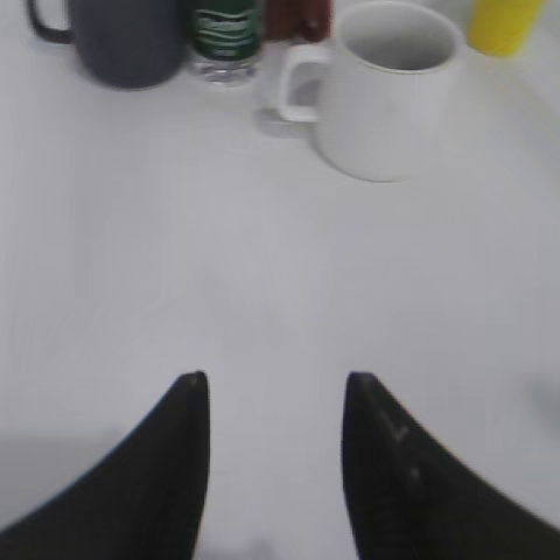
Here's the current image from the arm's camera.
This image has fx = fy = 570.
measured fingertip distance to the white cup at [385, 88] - 27.2 cm
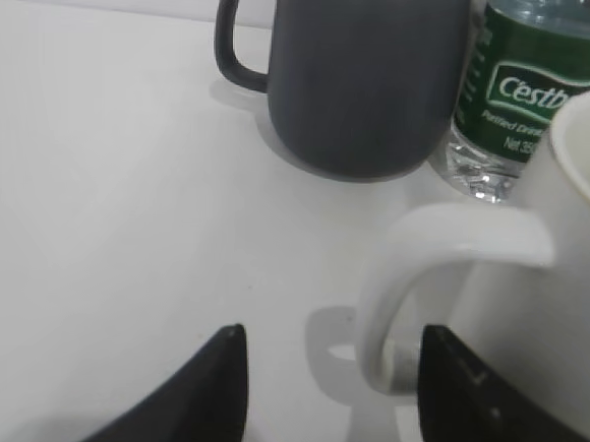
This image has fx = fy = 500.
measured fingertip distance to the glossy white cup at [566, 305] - 5.4 cm
